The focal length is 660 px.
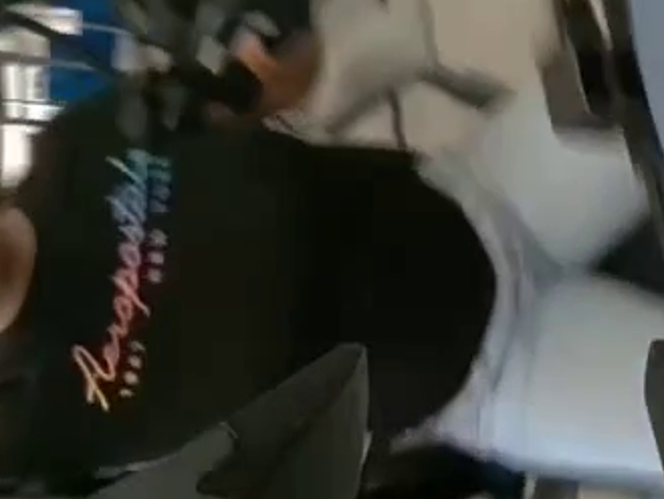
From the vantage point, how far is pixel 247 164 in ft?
1.660

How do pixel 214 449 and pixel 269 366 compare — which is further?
pixel 269 366

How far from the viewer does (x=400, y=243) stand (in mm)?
521

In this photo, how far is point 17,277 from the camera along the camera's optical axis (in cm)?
47.9

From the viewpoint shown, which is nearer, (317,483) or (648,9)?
(317,483)

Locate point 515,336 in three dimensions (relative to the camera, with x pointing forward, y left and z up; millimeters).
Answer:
(515, -150, -71)

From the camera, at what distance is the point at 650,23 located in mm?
305

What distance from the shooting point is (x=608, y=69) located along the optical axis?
0.296 meters

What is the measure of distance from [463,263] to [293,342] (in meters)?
0.152

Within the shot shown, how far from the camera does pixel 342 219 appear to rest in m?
0.516

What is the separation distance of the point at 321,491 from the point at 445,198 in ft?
1.604

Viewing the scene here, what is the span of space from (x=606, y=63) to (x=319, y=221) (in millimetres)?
259

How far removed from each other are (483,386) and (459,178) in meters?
0.181

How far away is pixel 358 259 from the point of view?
1.673 feet

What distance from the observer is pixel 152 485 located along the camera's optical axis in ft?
0.209

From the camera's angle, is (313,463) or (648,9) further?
(648,9)

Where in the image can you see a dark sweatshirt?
[196, 312]

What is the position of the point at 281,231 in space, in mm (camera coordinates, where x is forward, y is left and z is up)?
(491, 34, 13)
